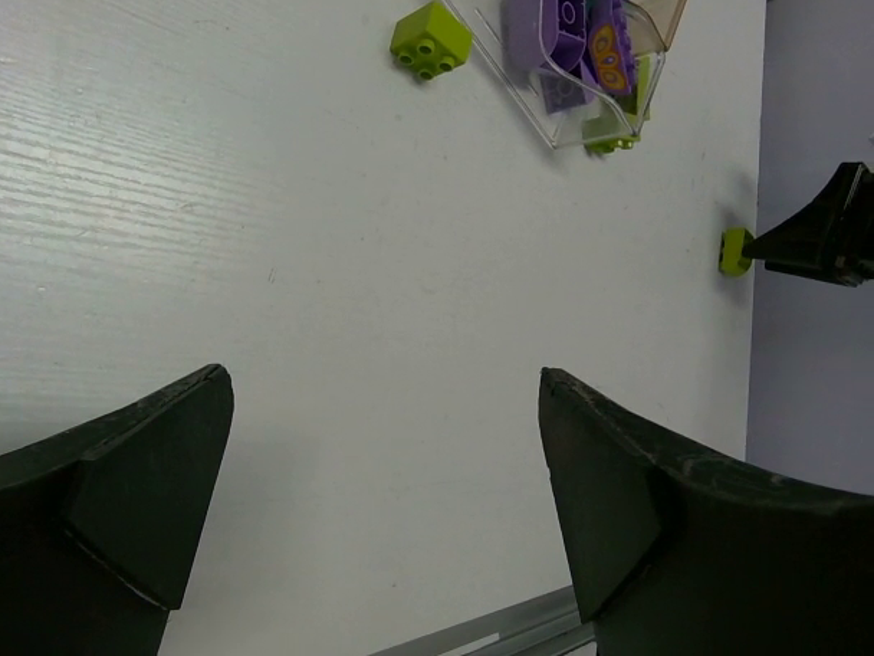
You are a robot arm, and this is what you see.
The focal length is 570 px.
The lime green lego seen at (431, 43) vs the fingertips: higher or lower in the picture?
higher
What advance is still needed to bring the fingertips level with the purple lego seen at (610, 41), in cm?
28.9
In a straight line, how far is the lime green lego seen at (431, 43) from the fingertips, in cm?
22.2
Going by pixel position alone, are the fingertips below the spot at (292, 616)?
no
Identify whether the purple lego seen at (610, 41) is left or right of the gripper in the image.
right
